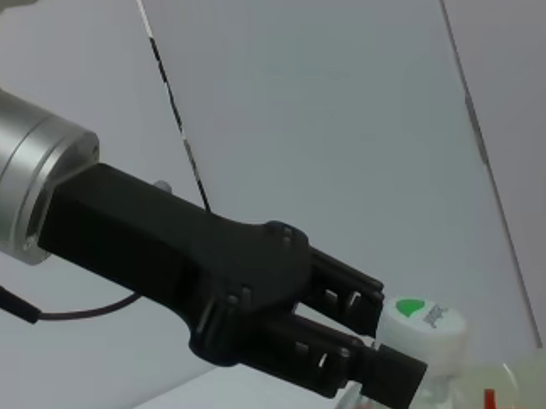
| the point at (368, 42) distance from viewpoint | 72.7cm |
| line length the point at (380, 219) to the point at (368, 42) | 14.1cm |
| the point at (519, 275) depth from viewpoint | 67.9cm |
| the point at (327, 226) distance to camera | 85.0cm |
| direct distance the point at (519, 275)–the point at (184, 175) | 41.9cm |
